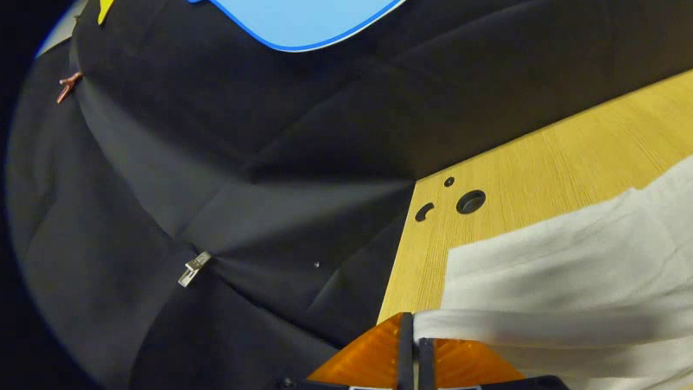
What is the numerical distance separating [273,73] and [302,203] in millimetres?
328

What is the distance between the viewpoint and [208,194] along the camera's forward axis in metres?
0.597

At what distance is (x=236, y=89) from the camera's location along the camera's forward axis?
0.430m

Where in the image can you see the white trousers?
(642, 280)

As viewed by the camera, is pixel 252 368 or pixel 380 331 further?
pixel 252 368

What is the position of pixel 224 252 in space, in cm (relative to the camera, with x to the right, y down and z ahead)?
(-30.5, 15.5, 61.7)

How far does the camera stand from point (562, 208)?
277 millimetres

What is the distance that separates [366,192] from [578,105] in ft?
1.573

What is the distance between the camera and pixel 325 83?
39.5 cm

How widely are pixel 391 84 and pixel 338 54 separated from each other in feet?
0.313

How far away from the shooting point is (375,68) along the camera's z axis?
358mm

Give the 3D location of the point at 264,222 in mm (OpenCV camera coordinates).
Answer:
(-192, 71, 620)

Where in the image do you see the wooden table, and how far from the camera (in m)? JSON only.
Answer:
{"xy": [599, 150], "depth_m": 0.276}

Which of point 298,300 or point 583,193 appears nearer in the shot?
point 583,193

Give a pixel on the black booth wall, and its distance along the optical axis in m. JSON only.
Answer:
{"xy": [279, 133], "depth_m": 0.504}

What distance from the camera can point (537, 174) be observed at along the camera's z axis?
35.4 centimetres

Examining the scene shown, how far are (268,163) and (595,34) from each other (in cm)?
64.6

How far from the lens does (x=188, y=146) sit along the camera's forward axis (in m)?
0.564

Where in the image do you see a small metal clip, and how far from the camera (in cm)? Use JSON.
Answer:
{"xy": [193, 269], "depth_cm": 56.6}

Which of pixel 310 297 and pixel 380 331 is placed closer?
pixel 380 331

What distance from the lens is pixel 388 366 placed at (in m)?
0.085
